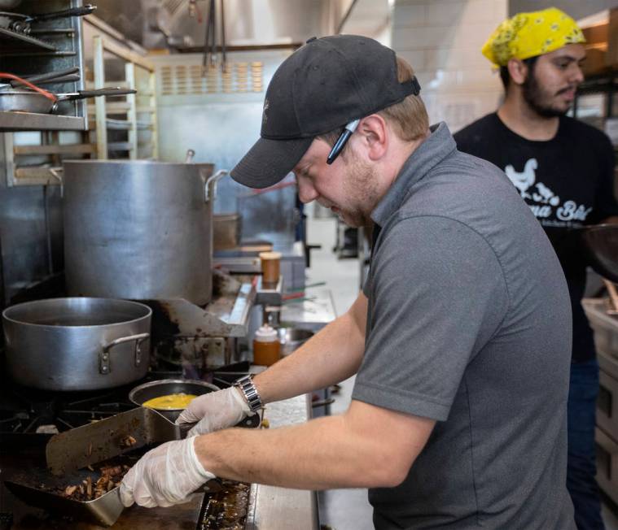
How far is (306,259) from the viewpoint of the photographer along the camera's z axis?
4.20 metres

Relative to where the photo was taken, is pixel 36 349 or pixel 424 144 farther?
pixel 36 349

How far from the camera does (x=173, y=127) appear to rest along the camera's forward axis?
13.2 ft

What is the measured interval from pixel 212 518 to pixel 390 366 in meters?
0.53

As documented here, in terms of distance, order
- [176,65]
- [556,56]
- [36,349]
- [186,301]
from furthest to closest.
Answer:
[176,65], [556,56], [186,301], [36,349]

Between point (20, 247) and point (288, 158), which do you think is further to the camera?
point (20, 247)

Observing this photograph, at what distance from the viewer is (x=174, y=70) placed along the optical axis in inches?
156

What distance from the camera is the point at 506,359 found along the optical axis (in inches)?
40.3

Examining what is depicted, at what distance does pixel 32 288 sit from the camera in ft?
7.20

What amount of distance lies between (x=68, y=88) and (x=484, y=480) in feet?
4.75

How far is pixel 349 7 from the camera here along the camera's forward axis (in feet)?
12.0

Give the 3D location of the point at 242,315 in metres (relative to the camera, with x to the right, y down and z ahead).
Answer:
(-0.22, 0.16, 2.08)

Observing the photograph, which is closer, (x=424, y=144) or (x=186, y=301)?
(x=424, y=144)

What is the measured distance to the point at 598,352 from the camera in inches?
116

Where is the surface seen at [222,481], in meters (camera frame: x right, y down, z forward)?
(-0.18, 0.45, 1.33)

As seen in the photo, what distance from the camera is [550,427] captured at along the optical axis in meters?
1.10

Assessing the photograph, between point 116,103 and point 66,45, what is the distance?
1.56 meters

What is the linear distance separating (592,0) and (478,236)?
363 centimetres

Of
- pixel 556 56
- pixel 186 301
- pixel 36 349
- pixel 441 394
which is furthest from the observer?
pixel 556 56

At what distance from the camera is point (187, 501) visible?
49.1 inches

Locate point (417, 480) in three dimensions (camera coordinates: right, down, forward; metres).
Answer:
(0.19, 0.38, 1.12)

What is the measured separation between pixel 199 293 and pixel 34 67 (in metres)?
0.84

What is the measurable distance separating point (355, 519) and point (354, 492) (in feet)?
0.87
